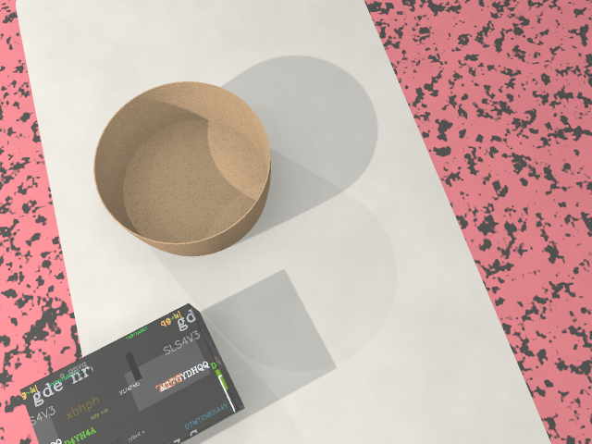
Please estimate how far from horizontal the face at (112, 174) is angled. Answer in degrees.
84°

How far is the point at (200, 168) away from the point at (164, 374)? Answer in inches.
7.6 inches

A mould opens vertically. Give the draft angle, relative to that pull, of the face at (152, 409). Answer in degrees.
90°

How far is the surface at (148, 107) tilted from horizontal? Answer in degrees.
87°

